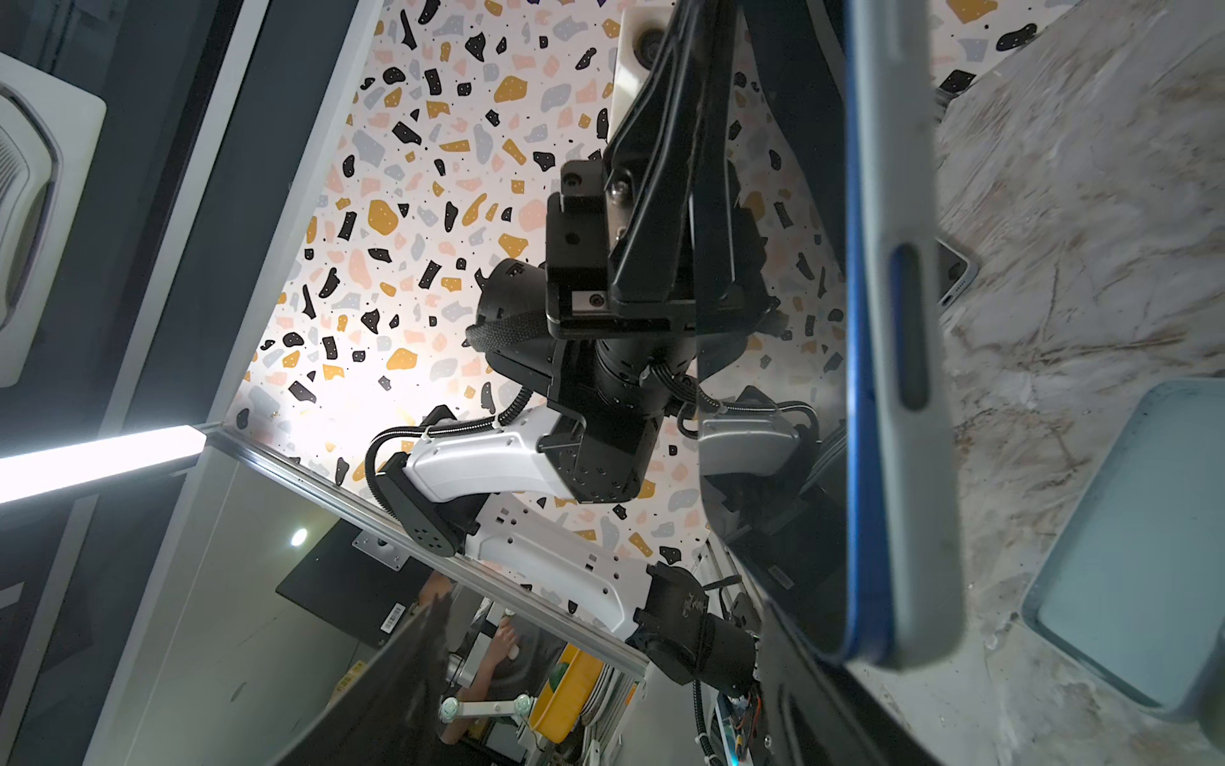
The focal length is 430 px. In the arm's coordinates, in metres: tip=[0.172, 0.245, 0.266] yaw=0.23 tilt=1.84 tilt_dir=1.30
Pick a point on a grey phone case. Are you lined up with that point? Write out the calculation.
Grey phone case: pixel (929, 465)
Where the gripper would land, going straight down: below the picture
Error right in the picture ≈ 0.053 m
Error up in the picture ≈ -0.039 m, ignoring height (the point only appears above the landing spot because of the viewpoint)
Picture right, in the arm's axes = (cos(yaw), sin(yaw)) = (cos(0.23), sin(0.23)) = (0.974, 0.228)
Picture up, in the arm's axes = (-sin(yaw), cos(yaw)) = (-0.228, 0.974)
Move = error right · picture right + error up · picture up = 0.053 · (0.974, 0.228) + (-0.039) · (-0.228, 0.974) = (0.061, -0.026) m
Goal = tip + move = (0.172, 0.245) + (0.061, -0.026) = (0.233, 0.219) m
Length of the move = √(0.061² + (-0.026)²) = 0.066 m
Lined up (within 0.02 m)? 0.066 ≥ 0.02, so no
